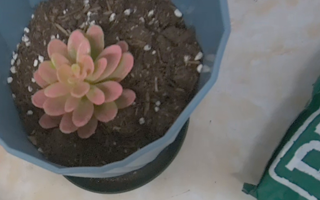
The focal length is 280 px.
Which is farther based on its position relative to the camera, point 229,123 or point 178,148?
point 229,123

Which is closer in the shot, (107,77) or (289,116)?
(107,77)

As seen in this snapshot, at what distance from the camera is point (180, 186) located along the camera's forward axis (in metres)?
0.24

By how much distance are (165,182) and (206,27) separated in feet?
0.40

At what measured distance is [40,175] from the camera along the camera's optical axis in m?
0.24

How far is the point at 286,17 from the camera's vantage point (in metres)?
0.29

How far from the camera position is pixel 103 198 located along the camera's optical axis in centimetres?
23.9

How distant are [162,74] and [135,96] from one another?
0.02 meters

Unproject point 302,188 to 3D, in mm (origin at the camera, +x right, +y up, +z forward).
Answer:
(92, -58, 221)

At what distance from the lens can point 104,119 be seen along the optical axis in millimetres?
160

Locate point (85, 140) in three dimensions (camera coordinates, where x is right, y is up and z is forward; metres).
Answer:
(-0.044, -0.022, 0.168)

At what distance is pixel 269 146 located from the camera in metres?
0.26

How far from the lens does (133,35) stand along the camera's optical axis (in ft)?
0.62

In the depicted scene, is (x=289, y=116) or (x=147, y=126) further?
(x=289, y=116)

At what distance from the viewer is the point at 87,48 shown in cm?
16.5

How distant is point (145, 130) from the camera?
0.17 meters

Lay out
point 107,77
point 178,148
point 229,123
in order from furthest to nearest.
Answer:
point 229,123, point 178,148, point 107,77

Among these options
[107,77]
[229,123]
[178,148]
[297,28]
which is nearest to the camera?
[107,77]

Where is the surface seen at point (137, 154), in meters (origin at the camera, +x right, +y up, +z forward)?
(-0.010, -0.023, 0.132)

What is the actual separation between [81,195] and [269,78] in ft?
0.59

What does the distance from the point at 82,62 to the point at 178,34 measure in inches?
2.42

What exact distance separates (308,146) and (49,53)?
7.28 inches

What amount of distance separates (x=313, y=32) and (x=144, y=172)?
0.17m
